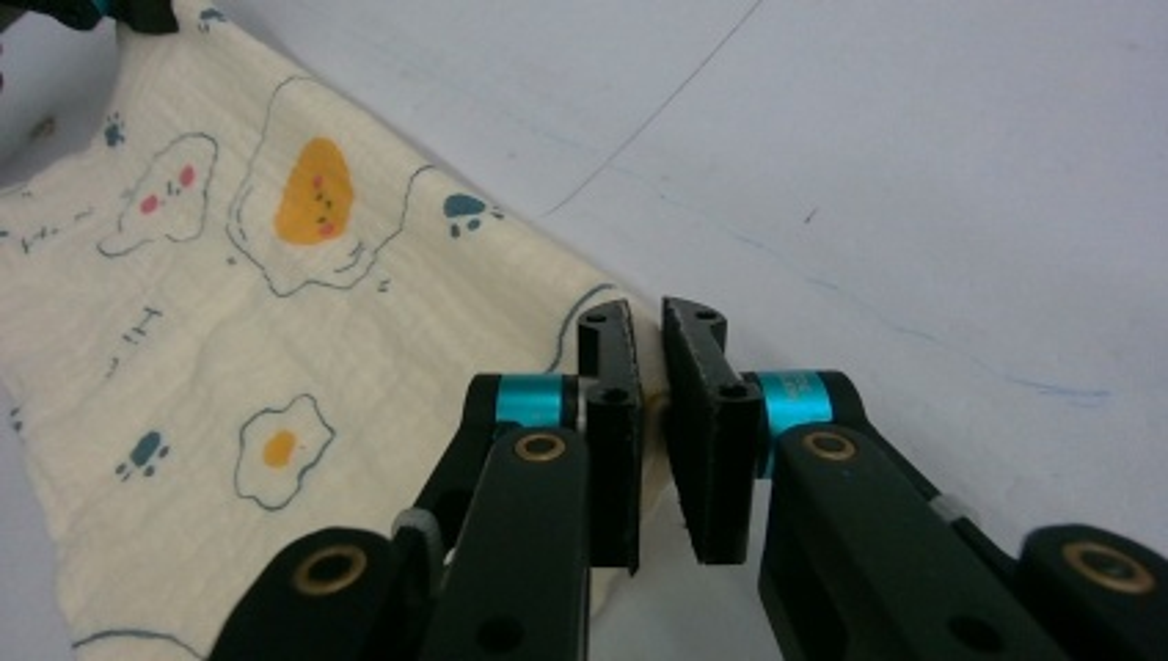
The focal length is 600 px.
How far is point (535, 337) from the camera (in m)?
0.129
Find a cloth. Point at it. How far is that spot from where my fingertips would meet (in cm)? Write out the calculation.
Where the fingertips would meet: at (630, 364), depth ≈ 11.2 cm
Cloth: at (268, 287), depth ≈ 18.6 cm
Forward = object depth − fingertip depth = 18.6 − 11.2 = 7.4 cm
Right of the fingertips ≈ -10.7 cm
Down from the fingertips ≈ -2.0 cm
Straight-line distance = √(forward² + right² + down²) = √(7.4² + (-10.7)² + (-2.0)²) = 13.2 cm
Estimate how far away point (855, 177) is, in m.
0.135
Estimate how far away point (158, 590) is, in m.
0.147
